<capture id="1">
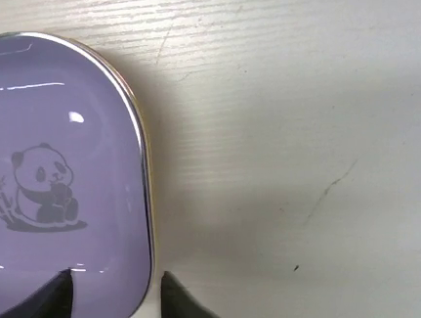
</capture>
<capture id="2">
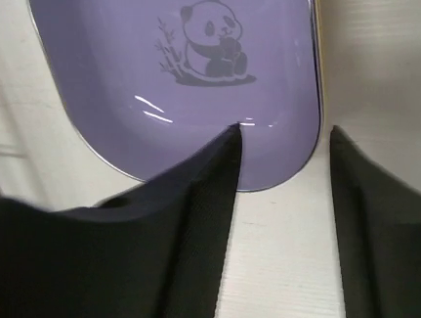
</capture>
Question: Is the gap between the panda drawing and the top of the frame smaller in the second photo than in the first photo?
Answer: yes

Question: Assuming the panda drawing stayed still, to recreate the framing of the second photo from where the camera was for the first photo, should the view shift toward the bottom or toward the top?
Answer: toward the bottom

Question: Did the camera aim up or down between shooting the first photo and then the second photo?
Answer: down

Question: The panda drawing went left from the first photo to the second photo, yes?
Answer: no

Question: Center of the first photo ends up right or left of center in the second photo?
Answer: right

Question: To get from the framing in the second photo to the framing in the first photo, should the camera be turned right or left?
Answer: right

